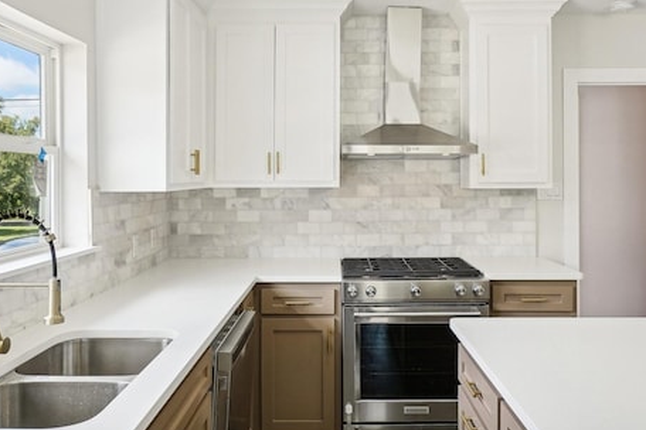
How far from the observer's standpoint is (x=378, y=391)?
2.91 metres

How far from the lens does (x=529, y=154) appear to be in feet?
10.4

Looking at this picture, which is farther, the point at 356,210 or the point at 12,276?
the point at 356,210

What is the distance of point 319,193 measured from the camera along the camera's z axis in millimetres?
3502

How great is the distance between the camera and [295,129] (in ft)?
10.5

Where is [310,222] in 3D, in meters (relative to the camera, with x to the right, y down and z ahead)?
(-0.07, 0.05, 3.52)

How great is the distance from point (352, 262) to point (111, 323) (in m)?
1.58

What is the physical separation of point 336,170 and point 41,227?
188 cm

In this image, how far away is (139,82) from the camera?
2.51 m

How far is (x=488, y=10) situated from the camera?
3.09m

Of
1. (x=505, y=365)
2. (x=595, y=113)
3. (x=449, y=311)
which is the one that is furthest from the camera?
(x=595, y=113)

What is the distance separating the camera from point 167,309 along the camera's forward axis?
223 cm

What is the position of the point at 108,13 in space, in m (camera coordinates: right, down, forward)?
(-0.97, -0.91, 2.49)

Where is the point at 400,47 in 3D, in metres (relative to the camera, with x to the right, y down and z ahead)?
(0.47, -1.02, 3.29)

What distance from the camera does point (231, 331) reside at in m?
2.15

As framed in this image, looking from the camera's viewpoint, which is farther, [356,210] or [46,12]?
[356,210]

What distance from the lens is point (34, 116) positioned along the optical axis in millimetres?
2225

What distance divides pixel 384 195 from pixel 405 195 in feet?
0.44

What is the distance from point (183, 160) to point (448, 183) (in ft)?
5.42

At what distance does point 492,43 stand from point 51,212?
96.8 inches

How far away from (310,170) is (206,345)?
158cm

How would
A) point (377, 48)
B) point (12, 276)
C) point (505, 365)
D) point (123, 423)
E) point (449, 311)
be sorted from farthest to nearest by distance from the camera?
point (377, 48) → point (449, 311) → point (12, 276) → point (505, 365) → point (123, 423)

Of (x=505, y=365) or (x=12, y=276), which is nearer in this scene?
(x=505, y=365)
